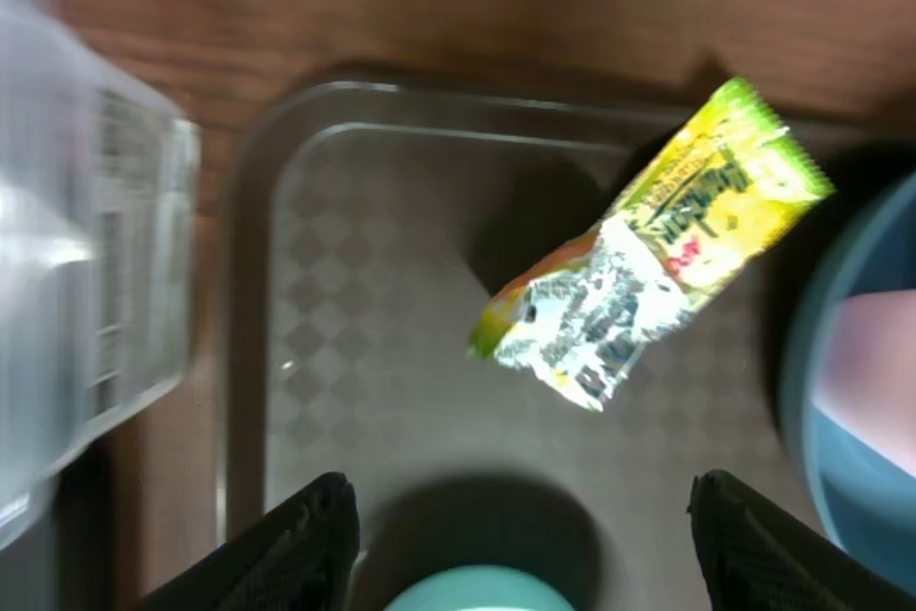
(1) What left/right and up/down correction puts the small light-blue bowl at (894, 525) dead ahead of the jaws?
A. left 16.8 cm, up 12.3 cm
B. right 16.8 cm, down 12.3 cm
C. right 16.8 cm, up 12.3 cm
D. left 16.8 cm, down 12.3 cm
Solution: B
